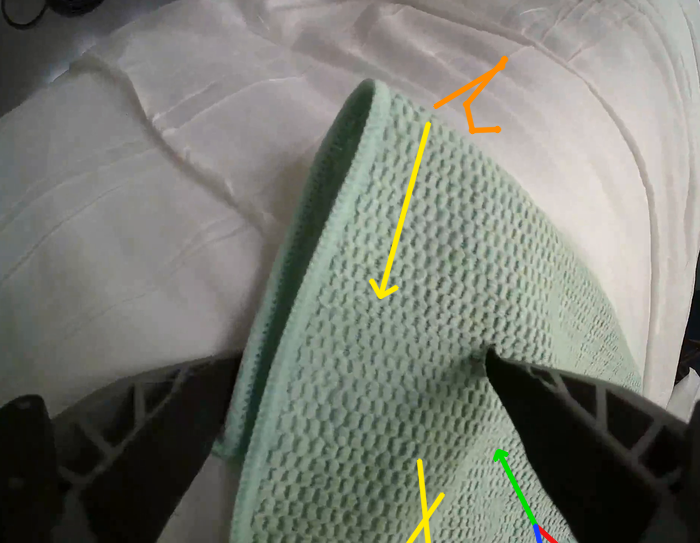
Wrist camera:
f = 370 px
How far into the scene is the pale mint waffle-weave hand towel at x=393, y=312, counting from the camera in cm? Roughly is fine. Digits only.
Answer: 10
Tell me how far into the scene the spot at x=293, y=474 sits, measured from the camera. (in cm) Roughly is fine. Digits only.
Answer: 10
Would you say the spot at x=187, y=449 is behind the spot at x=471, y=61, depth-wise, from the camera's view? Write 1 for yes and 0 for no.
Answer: 0
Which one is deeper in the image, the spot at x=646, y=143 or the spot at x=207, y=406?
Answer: spot at x=646, y=143
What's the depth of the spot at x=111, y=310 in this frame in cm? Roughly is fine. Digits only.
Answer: 11
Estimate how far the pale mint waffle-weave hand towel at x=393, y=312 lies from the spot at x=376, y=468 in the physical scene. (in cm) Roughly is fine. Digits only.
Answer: 5
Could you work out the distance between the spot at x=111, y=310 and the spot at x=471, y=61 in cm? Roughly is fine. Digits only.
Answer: 21
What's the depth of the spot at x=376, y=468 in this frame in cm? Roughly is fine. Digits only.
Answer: 10
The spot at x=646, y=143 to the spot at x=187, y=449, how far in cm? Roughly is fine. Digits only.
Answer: 30
